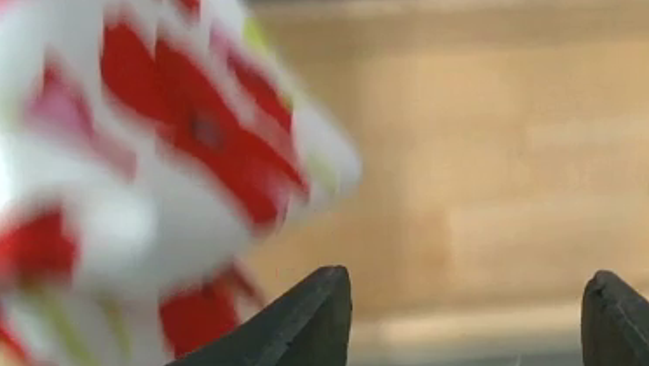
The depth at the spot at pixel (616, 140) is 49.2 cm.
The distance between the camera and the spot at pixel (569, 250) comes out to 46.6 cm.
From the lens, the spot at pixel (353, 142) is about 52.3 cm away.
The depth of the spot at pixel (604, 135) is 49.5 cm.
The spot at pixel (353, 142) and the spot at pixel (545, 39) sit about 15.7 cm from each other.
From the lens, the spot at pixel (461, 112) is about 52.0 cm away.
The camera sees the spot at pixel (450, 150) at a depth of 50.9 cm.
